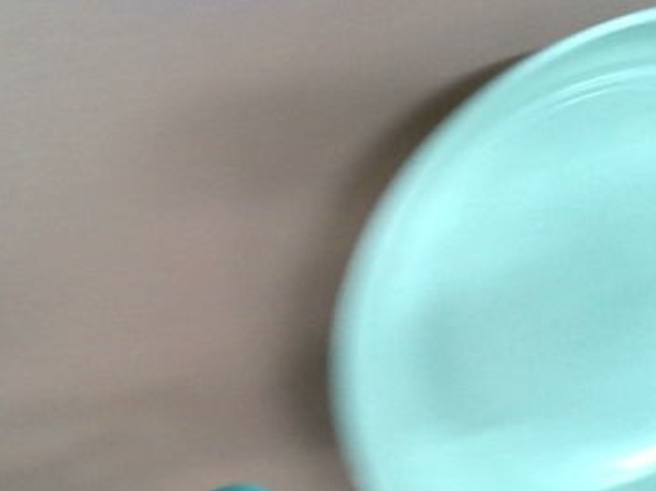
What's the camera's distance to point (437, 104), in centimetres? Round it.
roughly 22 centimetres

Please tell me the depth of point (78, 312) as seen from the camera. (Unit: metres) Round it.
roughly 0.22 metres

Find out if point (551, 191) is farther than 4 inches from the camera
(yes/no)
yes

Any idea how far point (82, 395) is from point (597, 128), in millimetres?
roughly 180 millimetres

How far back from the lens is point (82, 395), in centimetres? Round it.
roughly 22 centimetres

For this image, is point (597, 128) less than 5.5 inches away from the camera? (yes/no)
no

